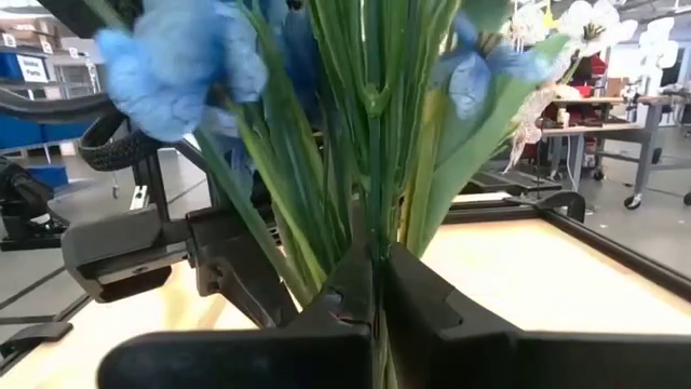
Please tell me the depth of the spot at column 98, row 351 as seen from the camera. Somewhere near 35.7 cm.
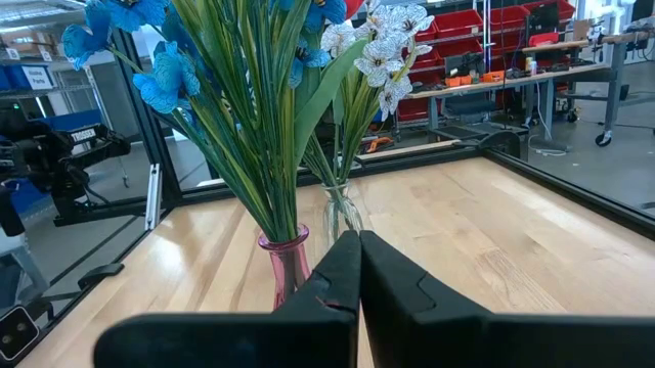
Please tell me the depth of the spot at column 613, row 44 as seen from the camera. Somewhere near 284.9 cm.
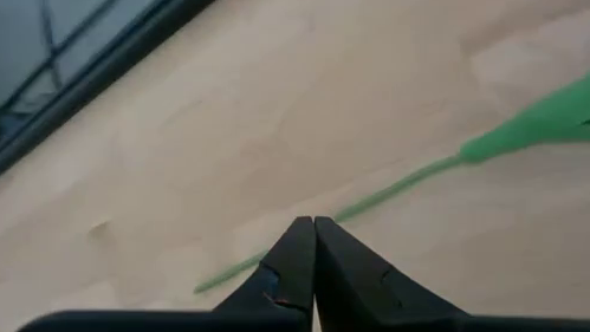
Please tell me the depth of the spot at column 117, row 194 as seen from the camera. Somewhere near 31.9 cm.
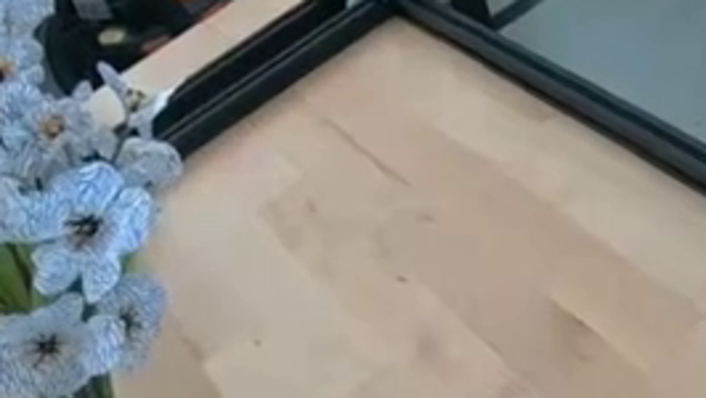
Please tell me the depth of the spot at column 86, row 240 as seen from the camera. Somewhere near 22.8 cm.
